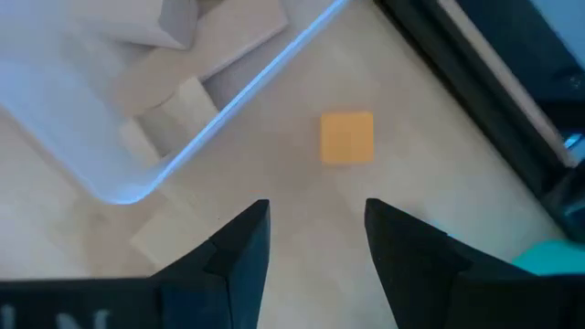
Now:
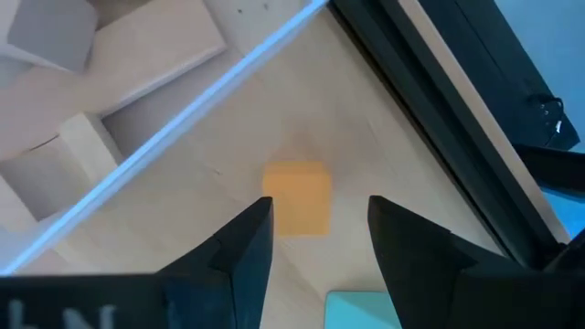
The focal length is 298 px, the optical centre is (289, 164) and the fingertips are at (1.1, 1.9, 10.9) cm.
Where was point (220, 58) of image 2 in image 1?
[285, 33]
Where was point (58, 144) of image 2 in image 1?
[174, 102]
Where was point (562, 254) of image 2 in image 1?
[569, 176]
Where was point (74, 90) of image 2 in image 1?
[183, 62]
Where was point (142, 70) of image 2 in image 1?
[230, 45]
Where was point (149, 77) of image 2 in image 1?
[234, 49]
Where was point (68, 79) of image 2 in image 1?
[179, 54]
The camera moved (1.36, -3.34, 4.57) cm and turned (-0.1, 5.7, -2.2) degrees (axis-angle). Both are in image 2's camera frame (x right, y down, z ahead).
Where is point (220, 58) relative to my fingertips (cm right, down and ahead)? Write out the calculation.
Same point in image 1: (285, 33)
Lens distortion: small
Without the rotation = (285, 33) rotated by (0.1, -5.7, 2.2) degrees = (260, 31)
Disparity in x = 260 − 220 = 40 px
Pixels from centre = 260 − 289 = -29 px
Depth = (focal length × move right − pixels from centre × move ahead) / disparity = (298 × 1.36 − (-29) × 4.57) / 40 = (405.28 − (-132.53)) / 40 = 537.81 / 40 = 13.4 cm
Right of the camera = (x − centre x) × depth / focal length = (220 − 289) × 13.4 / 298 = -3.1 cm
Down from the camera = (y − centre y) × depth / focal length = (58 − 164) × 13.4 / 298 = -4.8 cm
From the fingertips = (right, down, depth) − fingertips = (-3.1, -4.8, 13.4) − (1.1, 1.9, 10.9) = (-4.2, -6.7, 2.5) cm
Would the fingertips close on that exact spot? no
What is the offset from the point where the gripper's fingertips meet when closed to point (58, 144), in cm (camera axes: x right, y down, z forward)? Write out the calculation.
Same point in image 1: (174, 102)
Lens distortion: small
Without the rotation = (174, 102) rotated by (0.1, -5.7, 2.2) degrees = (141, 94)
Disparity in x = 141 − 58 = 83 px
Pixels from centre = 141 − 289 = -148 px
Depth = (focal length × move right − pixels from centre × move ahead) / disparity = (298 × 1.36 − (-148) × 4.57) / 83 = (405.28 − (-676.36)) / 83 = 1081.64 / 83 = 13.0 cm
Right of the camera = (x − centre x) × depth / focal length = (58 − 289) × 13.0 / 298 = -10.1 cm
Down from the camera = (y − centre y) × depth / focal length = (144 − 164) × 13.0 / 298 = -0.9 cm
From the fingertips = (right, down, depth) − fingertips = (-10.1, -0.9, 13.0) − (1.1, 1.9, 10.9) = (-11.2, -2.8, 2.1) cm
Would the fingertips close on that exact spot? no
